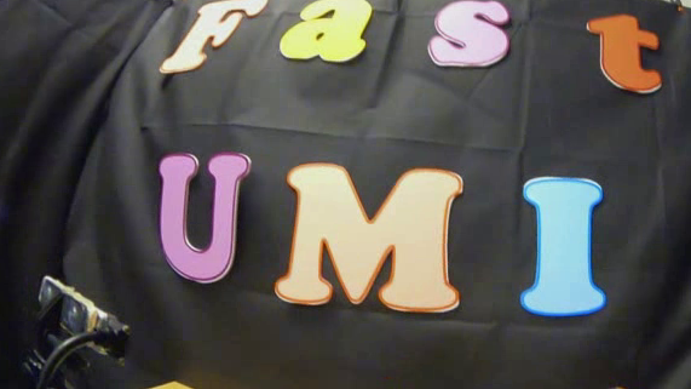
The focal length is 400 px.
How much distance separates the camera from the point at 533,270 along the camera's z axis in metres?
0.635

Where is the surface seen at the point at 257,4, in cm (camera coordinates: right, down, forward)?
(-33.8, -63.4, 103.9)

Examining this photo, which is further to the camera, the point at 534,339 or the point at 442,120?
the point at 442,120

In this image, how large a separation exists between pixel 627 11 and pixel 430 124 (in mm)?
689

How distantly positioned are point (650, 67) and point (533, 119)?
385 mm

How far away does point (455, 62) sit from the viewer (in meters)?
0.806

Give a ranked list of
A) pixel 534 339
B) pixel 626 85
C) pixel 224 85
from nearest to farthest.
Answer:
pixel 534 339 → pixel 626 85 → pixel 224 85

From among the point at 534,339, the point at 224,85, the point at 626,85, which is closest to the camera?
the point at 534,339

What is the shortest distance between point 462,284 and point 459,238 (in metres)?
0.098

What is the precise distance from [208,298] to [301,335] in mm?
236

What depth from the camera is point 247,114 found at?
0.883 metres

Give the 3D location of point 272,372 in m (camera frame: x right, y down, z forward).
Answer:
(-0.188, 0.402, 0.736)

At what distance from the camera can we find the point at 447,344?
64.7 centimetres

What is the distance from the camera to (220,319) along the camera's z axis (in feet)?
2.550

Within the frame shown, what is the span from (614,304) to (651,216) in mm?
226

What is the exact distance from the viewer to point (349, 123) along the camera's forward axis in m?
0.813

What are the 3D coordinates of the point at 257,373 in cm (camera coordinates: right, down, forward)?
(-22.8, 41.0, 74.5)

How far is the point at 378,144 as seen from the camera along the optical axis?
2.569 feet

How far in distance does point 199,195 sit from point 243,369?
1.405ft

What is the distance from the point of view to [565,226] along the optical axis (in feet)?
2.081

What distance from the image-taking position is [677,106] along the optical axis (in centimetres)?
63.4

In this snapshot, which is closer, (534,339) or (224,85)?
(534,339)

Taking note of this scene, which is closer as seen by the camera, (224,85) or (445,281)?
(445,281)
